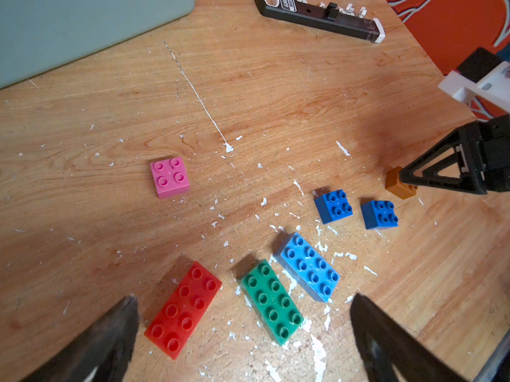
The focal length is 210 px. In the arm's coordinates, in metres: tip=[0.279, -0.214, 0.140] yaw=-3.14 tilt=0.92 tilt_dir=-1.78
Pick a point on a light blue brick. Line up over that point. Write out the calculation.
Light blue brick: at (309, 265)
Where the gripper would land: (209, 296)
Error right in the picture ≈ 0.102 m
Error up in the picture ≈ 0.027 m
Picture right, in the arm's axes = (cos(yaw), sin(yaw)) = (cos(-3.14), sin(-3.14)) = (-1.000, -0.002)
Picture up, in the arm's axes = (-sin(yaw), cos(yaw)) = (0.002, -1.000)
Move = error right × picture right + error up × picture up = 0.102 × (-1.000, -0.002) + 0.027 × (0.002, -1.000) = (-0.102, -0.027) m
New position = tip + move = (0.279, -0.214) + (-0.102, -0.027) = (0.177, -0.241) m
Distance to move = √((-0.102)² + (-0.027)²) = 0.106 m
Lined up to begin with (within 0.02 m)? 0.106 ≥ 0.02, so no
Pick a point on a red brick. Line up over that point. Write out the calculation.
Red brick: at (183, 308)
Where the gripper would land: (209, 296)
Error right in the picture ≈ -0.022 m
Error up in the picture ≈ -0.008 m
Picture right, in the arm's axes = (cos(yaw), sin(yaw)) = (cos(-3.14), sin(-3.14)) = (-1.000, -0.002)
Picture up, in the arm's axes = (-sin(yaw), cos(yaw)) = (0.002, -1.000)
Move = error right × picture right + error up × picture up = -0.022 × (-1.000, -0.002) + (-0.008) × (0.002, -1.000) = (0.022, 0.008) m
New position = tip + move = (0.279, -0.214) + (0.022, 0.008) = (0.301, -0.206) m
Distance to move = √(0.022² + 0.008²) = 0.023 m
Lined up to begin with (within 0.02 m)? 0.023 ≥ 0.02, so no
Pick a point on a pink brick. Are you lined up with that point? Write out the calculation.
Pink brick: at (170, 177)
Where the gripper would land: (209, 296)
Error right in the picture ≈ -0.046 m
Error up in the picture ≈ 0.103 m
Picture right, in the arm's axes = (cos(yaw), sin(yaw)) = (cos(-3.14), sin(-3.14)) = (-1.000, -0.002)
Picture up, in the arm's axes = (-sin(yaw), cos(yaw)) = (0.002, -1.000)
Move = error right × picture right + error up × picture up = -0.046 × (-1.000, -0.002) + 0.103 × (0.002, -1.000) = (0.046, -0.103) m
New position = tip + move = (0.279, -0.214) + (0.046, -0.103) = (0.325, -0.317) m
Distance to move = √(0.046² + (-0.103)²) = 0.113 m
Lined up (within 0.02 m)? 0.113 ≥ 0.02, so no
